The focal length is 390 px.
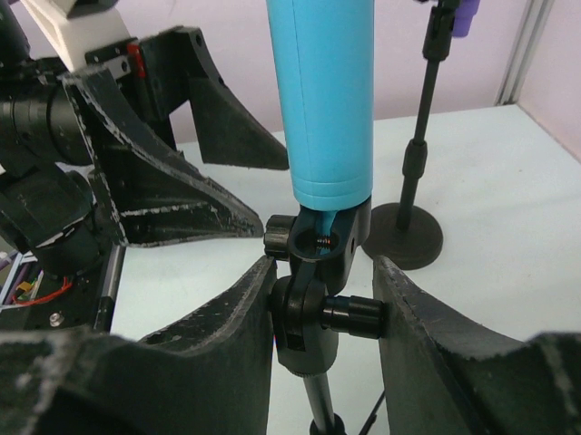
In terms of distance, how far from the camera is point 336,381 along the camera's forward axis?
1.258ft

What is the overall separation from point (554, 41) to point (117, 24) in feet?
2.360

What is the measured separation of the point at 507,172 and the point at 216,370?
0.641 meters

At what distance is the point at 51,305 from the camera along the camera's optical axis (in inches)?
18.39

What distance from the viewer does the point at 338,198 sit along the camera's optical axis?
14.0cm

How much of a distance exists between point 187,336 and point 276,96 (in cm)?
69.1

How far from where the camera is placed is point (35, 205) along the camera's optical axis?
0.406 meters

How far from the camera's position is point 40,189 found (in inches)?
16.14

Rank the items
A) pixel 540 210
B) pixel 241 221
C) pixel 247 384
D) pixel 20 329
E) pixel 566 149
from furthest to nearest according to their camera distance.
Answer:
pixel 566 149 → pixel 540 210 → pixel 20 329 → pixel 241 221 → pixel 247 384

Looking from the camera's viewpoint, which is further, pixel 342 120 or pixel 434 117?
pixel 434 117

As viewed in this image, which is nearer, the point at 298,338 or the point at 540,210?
the point at 298,338

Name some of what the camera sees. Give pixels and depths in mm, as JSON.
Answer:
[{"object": "teal microphone", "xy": [321, 99], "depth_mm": 120}]

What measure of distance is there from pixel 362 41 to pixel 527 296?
0.433 m

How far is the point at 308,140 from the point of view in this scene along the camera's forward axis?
130 mm

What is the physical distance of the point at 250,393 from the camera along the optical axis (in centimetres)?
8.4

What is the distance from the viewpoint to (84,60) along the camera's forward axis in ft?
0.736

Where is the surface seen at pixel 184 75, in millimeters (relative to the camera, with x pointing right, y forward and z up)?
(-75, 288, 102)

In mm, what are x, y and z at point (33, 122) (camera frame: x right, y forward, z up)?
(-155, 251, 58)
